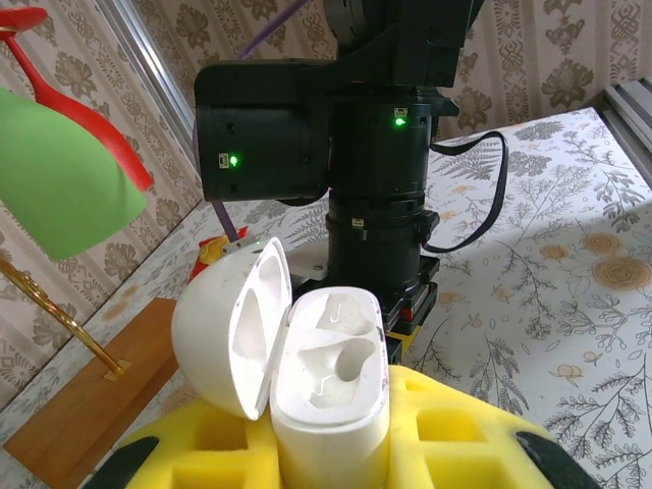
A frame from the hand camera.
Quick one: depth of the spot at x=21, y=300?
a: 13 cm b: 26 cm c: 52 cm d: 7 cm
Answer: c
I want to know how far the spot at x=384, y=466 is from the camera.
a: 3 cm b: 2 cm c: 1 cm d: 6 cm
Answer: d
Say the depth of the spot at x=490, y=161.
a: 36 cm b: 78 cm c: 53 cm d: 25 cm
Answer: c
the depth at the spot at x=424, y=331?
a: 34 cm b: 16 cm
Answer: a
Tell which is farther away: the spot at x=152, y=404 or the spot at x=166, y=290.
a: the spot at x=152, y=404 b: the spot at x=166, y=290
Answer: b
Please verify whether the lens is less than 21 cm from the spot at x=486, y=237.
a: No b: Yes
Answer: a
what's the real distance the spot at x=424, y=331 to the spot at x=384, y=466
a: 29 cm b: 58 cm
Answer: a
